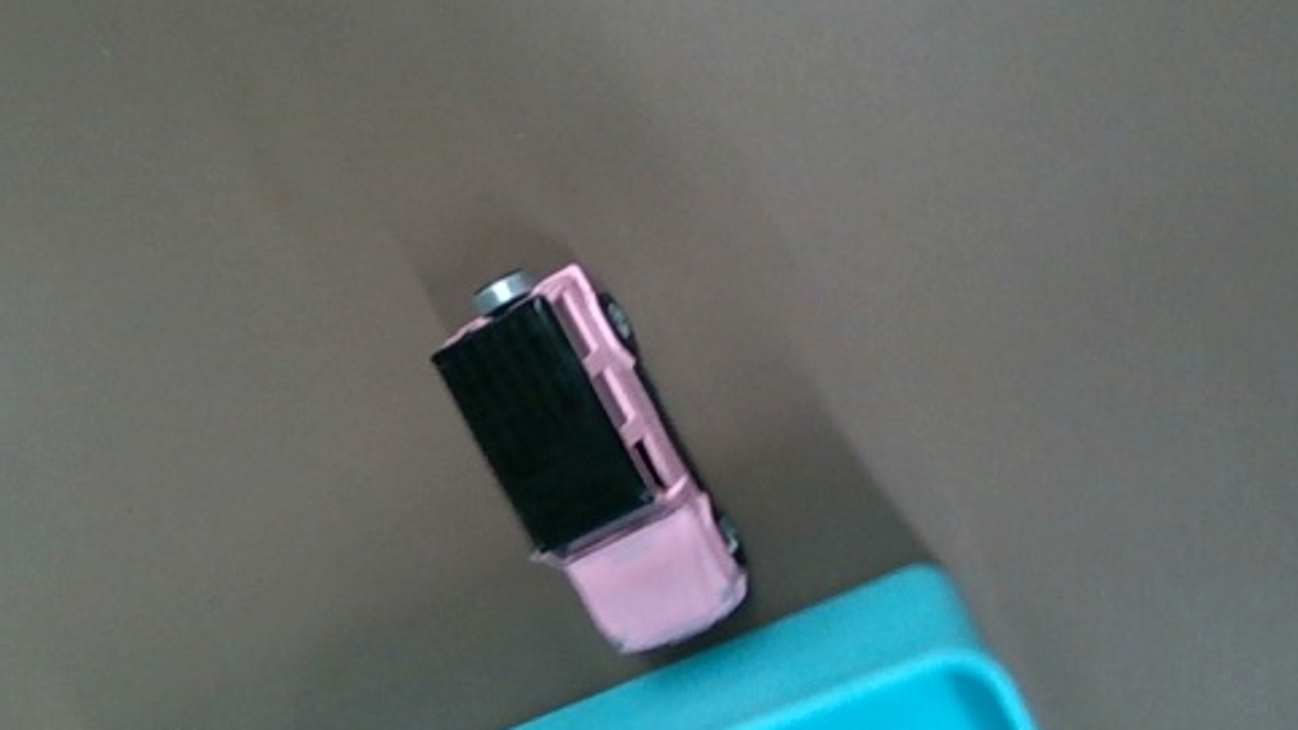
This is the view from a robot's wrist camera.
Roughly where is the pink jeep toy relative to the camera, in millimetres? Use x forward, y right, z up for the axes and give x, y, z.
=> [313, -23, 3]
